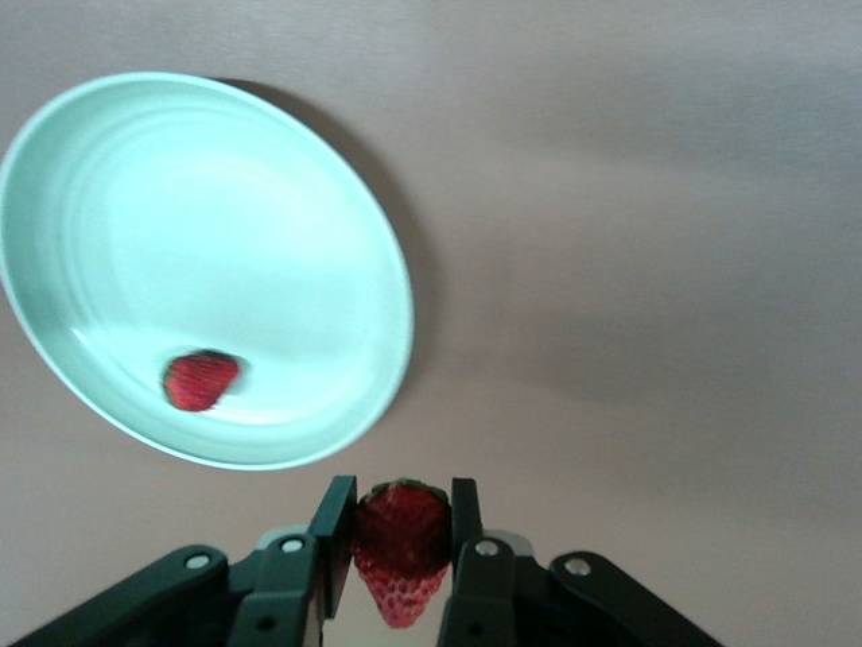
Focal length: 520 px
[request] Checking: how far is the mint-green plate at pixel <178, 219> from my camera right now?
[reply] 9.9in
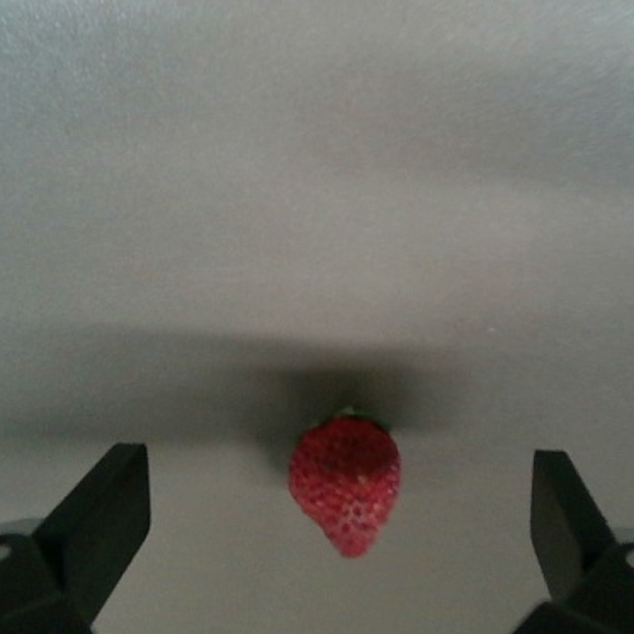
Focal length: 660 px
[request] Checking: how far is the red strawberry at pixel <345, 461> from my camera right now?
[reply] 6.8in
